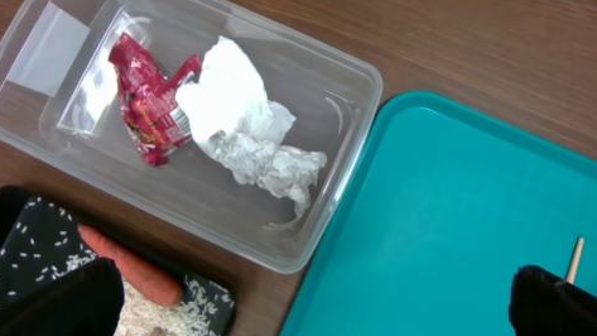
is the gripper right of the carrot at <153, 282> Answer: yes
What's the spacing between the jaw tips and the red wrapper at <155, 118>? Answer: approx. 35.6cm
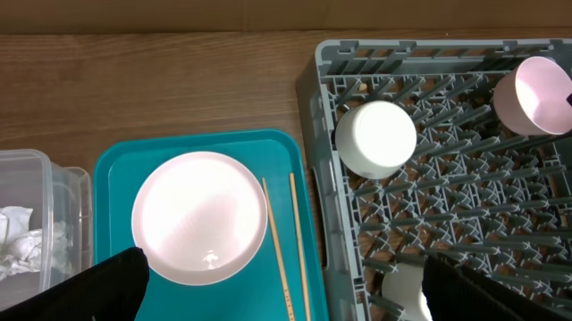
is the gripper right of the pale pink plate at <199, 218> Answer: yes
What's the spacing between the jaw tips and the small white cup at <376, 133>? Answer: approx. 33.7cm
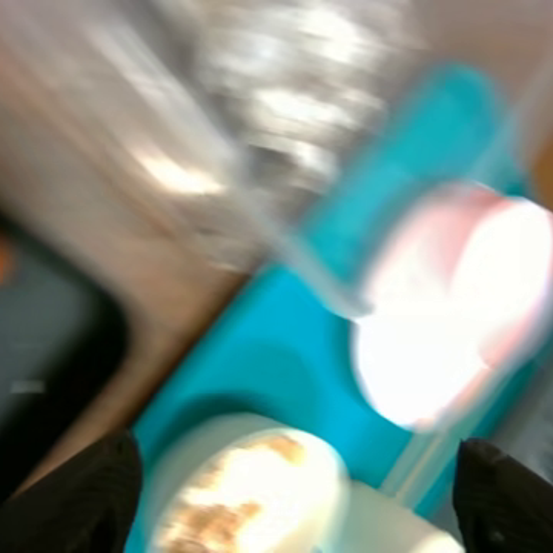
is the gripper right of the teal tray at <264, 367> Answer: yes
